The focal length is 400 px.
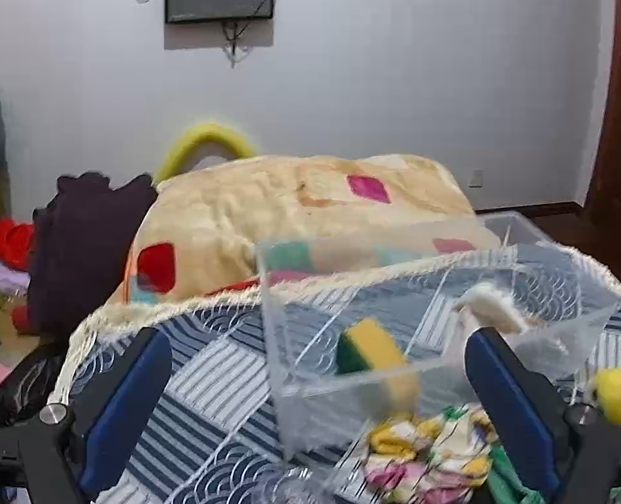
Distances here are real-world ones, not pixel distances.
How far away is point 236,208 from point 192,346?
0.44 metres

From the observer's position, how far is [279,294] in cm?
36.3

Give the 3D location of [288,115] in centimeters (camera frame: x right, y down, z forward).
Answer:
(-8.9, -54.7, 152.6)

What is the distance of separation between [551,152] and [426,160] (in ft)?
4.82

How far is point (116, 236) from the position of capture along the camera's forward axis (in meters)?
0.68

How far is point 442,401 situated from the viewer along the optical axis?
0.24 metres

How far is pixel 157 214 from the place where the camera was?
2.330 ft

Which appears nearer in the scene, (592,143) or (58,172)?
(58,172)

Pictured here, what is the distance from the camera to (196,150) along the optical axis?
149.1cm

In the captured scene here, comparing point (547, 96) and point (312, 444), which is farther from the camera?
point (547, 96)

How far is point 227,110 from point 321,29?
0.49 meters

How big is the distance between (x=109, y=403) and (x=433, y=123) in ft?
5.96

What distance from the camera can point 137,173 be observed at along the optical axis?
149.8cm

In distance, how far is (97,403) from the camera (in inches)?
2.91

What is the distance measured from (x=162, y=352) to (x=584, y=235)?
7.954ft

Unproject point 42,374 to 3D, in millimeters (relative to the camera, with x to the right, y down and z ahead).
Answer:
(-446, 213, 529)

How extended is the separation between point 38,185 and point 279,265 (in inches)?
62.37

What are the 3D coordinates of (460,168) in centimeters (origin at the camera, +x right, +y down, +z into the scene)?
(74.6, -40.5, 183.4)

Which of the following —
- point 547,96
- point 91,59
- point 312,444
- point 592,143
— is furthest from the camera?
point 592,143

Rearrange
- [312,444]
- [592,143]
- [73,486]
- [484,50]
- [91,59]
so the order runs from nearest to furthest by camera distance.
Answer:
[73,486] → [312,444] → [91,59] → [484,50] → [592,143]

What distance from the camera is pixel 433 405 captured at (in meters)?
0.23

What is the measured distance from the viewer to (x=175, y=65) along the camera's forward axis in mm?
1320

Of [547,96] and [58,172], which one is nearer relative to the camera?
[58,172]
